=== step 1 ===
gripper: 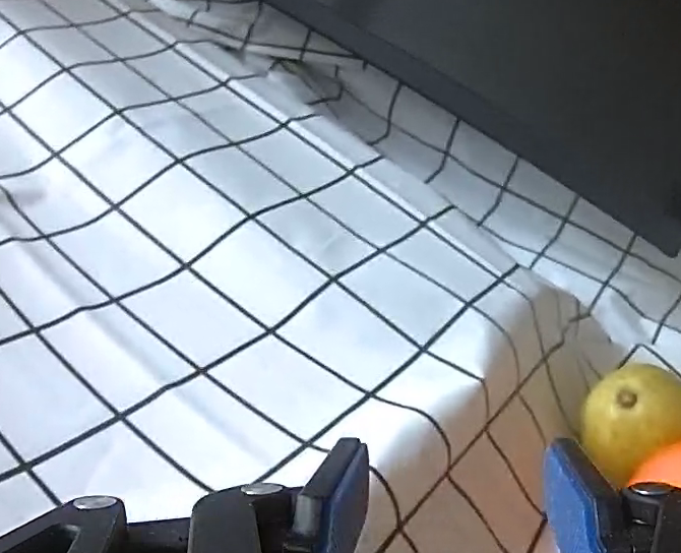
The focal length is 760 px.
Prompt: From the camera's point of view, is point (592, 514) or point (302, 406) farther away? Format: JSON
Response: {"answer": "point (302, 406)"}

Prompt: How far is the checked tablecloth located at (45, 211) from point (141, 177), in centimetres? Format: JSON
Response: {"answer_cm": 4.8}

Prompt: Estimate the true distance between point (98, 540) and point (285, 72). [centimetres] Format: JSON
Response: {"answer_cm": 48.4}

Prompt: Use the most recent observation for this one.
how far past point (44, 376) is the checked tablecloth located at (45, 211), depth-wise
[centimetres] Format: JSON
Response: {"answer_cm": 7.9}

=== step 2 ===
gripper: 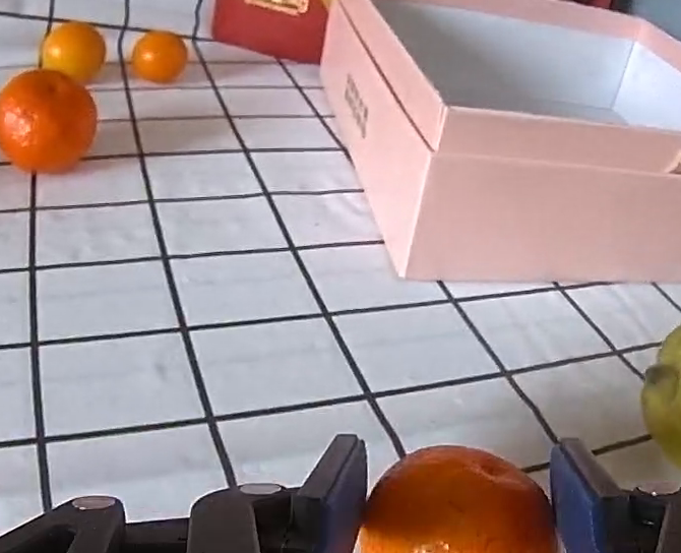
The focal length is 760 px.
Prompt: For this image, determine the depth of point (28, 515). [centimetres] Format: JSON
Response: {"answer_cm": 17.0}

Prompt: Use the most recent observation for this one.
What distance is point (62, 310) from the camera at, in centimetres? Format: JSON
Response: {"answer_cm": 23.4}

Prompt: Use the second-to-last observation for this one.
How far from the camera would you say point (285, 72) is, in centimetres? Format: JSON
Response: {"answer_cm": 53.5}

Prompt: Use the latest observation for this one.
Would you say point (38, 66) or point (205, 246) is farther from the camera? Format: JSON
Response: {"answer": "point (38, 66)"}

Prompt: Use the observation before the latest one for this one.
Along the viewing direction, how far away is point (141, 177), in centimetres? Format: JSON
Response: {"answer_cm": 33.8}

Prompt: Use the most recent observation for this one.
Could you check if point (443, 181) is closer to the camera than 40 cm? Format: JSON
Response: {"answer": true}

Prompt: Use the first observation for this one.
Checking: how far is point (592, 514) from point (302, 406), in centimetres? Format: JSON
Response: {"answer_cm": 17.0}

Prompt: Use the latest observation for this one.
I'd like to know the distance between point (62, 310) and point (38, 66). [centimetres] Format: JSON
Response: {"answer_cm": 22.8}

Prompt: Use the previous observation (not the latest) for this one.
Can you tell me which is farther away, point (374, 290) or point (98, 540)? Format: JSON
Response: {"answer": "point (374, 290)"}

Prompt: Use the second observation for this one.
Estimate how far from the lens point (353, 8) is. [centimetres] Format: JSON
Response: {"answer_cm": 36.1}

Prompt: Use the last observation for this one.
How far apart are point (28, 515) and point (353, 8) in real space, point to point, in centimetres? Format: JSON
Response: {"answer_cm": 28.2}

